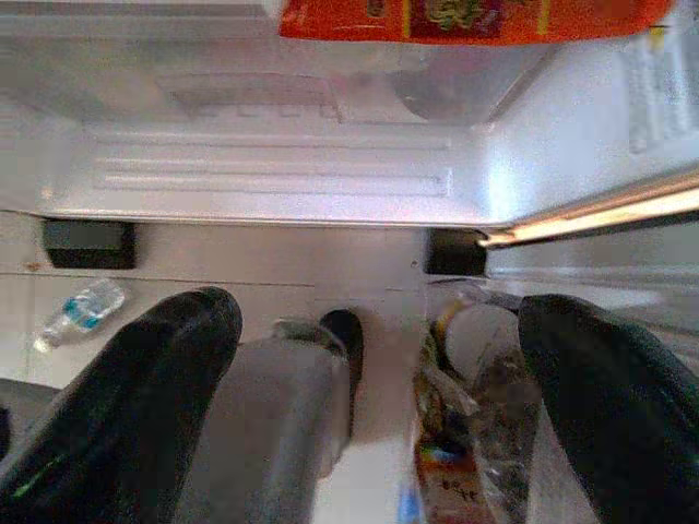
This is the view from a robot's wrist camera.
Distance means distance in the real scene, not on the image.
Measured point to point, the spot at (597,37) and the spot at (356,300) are 47.7 cm apart.
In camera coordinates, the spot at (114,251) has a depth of 65.3 cm.
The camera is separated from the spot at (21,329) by 69.5 cm.
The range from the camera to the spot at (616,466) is 7.1 cm.
